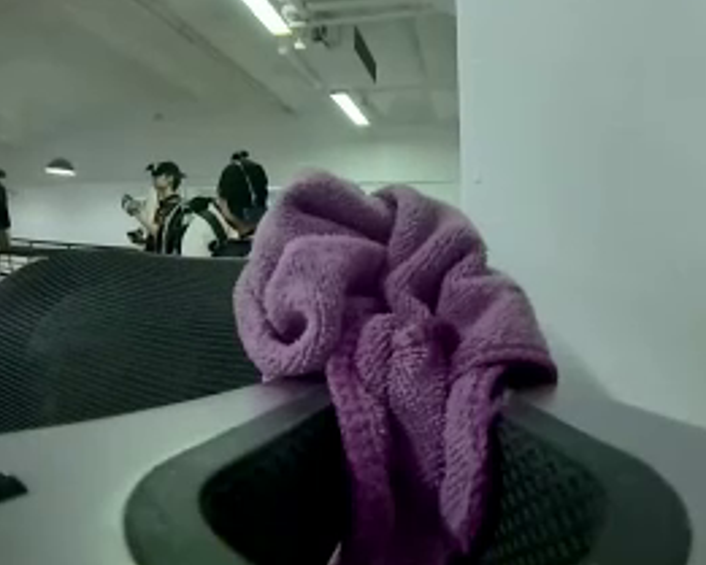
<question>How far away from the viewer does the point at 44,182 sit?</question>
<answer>Roughly 504.0 cm.</answer>
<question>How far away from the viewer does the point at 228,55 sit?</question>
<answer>Roughly 417.1 cm.</answer>
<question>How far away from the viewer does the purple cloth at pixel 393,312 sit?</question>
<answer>Roughly 10.7 cm.</answer>
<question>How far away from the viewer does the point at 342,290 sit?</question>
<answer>Roughly 10.5 cm.</answer>
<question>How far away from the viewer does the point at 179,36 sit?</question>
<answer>Roughly 368.3 cm.</answer>
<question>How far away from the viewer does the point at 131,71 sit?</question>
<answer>Roughly 435.7 cm.</answer>
